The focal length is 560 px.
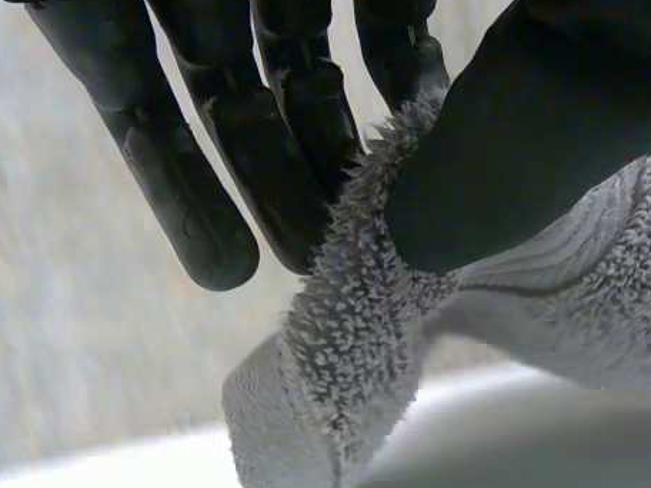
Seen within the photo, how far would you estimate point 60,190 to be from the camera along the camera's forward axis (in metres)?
0.555

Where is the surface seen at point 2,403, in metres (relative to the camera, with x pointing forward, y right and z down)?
(0.559, -0.313, 0.155)

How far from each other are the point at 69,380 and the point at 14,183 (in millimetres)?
195

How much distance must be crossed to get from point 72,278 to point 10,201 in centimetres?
8.8

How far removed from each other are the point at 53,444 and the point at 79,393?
5.8 cm

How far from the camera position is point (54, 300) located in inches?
22.07

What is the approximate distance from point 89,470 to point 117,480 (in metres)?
0.047

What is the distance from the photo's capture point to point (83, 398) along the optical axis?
569 millimetres

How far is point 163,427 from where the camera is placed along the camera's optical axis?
0.580 m

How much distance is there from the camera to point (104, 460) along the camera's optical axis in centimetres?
55.0

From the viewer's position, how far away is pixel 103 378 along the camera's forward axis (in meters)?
0.571

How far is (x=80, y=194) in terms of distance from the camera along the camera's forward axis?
558 millimetres

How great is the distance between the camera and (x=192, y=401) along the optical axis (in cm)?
58.3

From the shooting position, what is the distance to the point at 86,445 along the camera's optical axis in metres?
0.572

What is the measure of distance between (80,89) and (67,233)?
0.446 ft

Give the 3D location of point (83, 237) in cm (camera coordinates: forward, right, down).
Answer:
(56.0, -23.1, -0.5)

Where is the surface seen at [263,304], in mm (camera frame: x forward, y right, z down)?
(587, -63, 64)

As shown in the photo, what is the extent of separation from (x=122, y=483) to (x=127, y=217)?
24.6 cm
